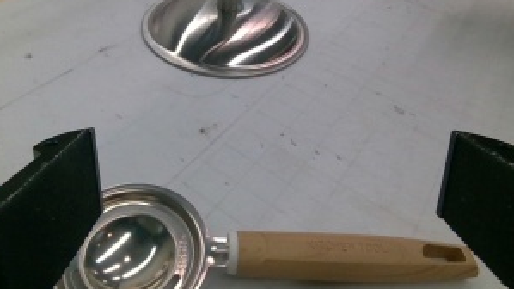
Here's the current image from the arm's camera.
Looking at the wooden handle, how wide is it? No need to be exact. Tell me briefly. Looks like 2 cm.
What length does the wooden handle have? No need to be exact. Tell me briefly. Roughly 11 cm.
